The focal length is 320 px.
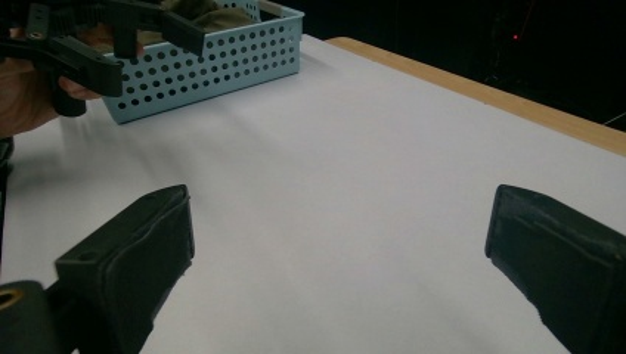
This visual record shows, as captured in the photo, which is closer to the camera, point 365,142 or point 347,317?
point 347,317

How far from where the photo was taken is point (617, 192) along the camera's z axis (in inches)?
10.88

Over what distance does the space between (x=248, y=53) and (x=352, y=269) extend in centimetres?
33.2

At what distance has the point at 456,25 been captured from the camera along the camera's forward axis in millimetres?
1438

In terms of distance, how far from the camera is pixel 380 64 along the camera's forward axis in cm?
52.1

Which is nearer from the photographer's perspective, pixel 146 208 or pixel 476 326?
pixel 146 208

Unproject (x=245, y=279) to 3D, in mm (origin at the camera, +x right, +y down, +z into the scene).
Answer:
(-46, 72, 223)

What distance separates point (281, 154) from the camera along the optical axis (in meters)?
0.337

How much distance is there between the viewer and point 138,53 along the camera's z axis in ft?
0.955

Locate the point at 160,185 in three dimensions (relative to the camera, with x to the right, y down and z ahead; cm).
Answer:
(-14.4, 0.8, 30.3)

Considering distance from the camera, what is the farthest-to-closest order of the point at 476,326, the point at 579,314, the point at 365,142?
1. the point at 365,142
2. the point at 476,326
3. the point at 579,314

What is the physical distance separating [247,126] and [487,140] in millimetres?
270

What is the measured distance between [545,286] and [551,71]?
2080 millimetres

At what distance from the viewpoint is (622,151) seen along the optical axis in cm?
35.5

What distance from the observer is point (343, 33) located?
1303 millimetres

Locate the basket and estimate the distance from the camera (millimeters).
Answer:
[222, 59], 416 millimeters

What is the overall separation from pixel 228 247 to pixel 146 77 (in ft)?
0.822

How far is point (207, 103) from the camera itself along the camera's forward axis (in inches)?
16.77
